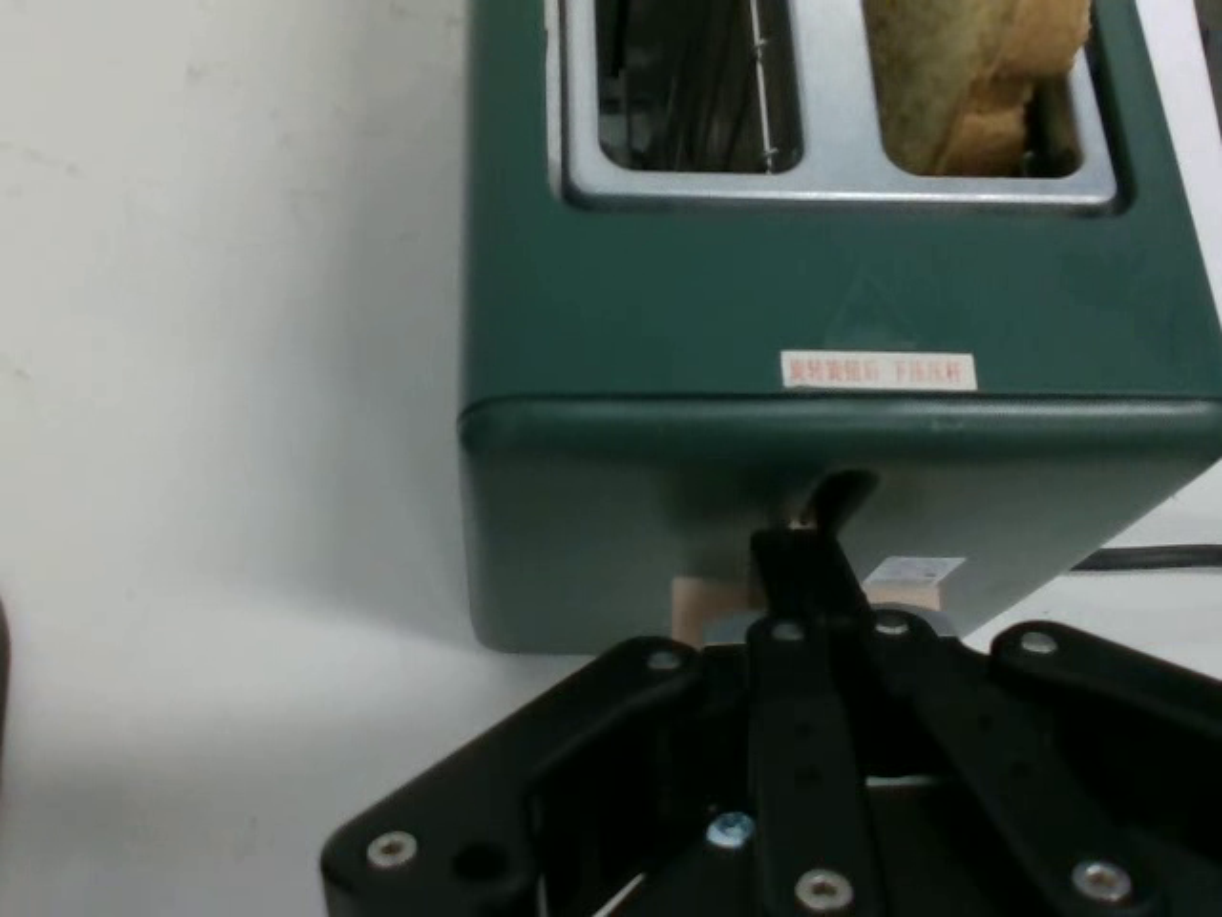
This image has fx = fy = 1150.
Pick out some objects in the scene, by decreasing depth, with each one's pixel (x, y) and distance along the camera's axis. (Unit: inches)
bread slice: [955, 79]; 8.2 in
green toaster: [709, 306]; 7.0 in

